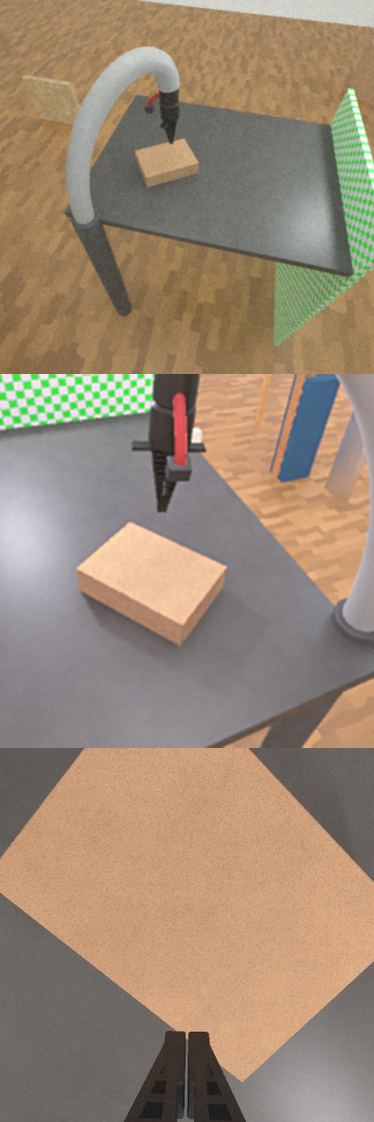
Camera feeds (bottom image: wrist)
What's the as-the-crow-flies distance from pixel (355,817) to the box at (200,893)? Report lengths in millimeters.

Approximately 133 millimetres

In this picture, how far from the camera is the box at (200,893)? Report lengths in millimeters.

Approximately 202 millimetres

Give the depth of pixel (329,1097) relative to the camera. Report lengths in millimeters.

Approximately 312 millimetres

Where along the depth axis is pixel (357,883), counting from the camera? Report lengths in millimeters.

Approximately 205 millimetres

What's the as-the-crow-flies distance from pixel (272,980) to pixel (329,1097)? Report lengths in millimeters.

Approximately 164 millimetres

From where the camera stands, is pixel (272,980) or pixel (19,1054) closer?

Pixel (272,980)

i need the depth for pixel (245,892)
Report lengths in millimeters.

Approximately 203 millimetres

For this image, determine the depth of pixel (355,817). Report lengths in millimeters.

Approximately 249 millimetres

